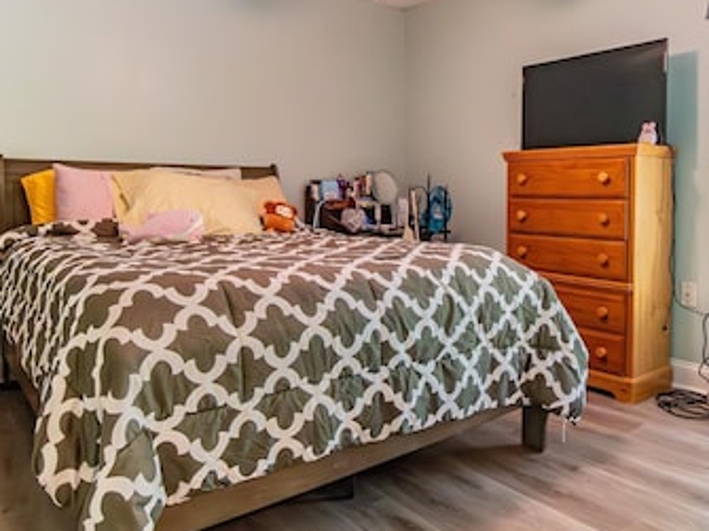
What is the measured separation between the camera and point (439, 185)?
4.71 metres

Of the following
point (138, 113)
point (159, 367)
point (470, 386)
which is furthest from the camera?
point (138, 113)

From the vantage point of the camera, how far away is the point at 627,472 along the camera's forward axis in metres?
2.30

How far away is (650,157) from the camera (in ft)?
9.77

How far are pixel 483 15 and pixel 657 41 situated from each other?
1.45 meters

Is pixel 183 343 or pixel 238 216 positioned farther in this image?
pixel 238 216

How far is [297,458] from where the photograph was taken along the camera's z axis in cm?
181

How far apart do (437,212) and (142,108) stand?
2.05 meters

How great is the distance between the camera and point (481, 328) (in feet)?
7.35

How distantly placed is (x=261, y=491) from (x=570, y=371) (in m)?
1.23

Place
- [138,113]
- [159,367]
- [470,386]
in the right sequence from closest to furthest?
[159,367]
[470,386]
[138,113]

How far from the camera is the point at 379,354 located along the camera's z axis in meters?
1.97

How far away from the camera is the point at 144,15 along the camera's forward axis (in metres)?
3.71

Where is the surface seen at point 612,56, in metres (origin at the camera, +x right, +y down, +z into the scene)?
(1.38, -1.12, 3.20)

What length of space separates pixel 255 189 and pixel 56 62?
124 centimetres

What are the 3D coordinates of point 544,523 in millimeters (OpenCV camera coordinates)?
(593, 789, 1978)

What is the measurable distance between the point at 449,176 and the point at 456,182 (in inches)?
3.2

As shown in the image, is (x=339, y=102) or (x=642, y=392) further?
(x=339, y=102)

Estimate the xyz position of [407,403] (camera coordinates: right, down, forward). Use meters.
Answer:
(0.17, 0.43, 2.04)

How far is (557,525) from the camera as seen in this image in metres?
1.96

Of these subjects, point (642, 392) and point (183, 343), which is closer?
point (183, 343)

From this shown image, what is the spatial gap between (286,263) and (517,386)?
3.28ft

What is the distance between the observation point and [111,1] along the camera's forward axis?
3599 mm
